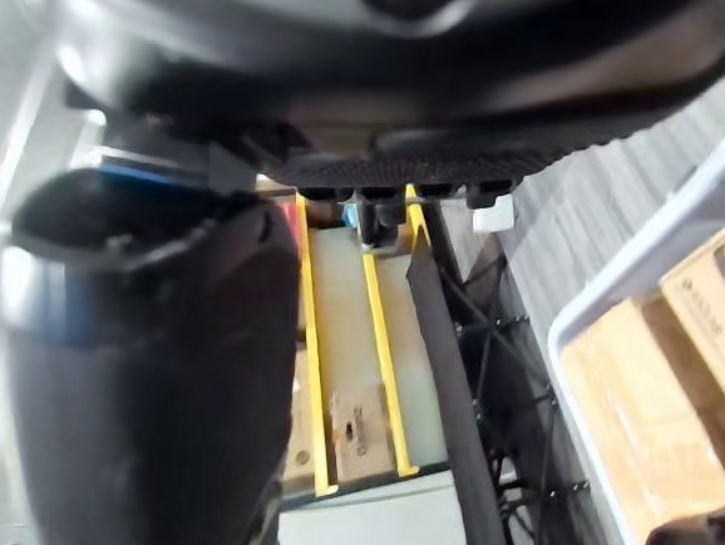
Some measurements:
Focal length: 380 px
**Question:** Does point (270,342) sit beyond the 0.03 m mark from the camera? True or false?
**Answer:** true

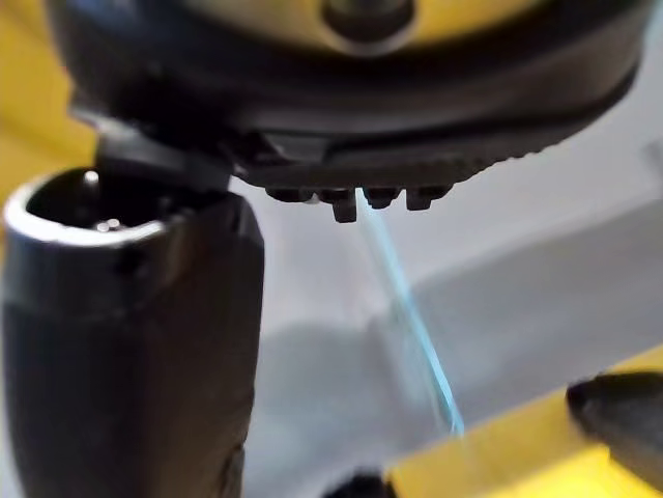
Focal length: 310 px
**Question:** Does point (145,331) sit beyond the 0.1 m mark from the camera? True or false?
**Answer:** false

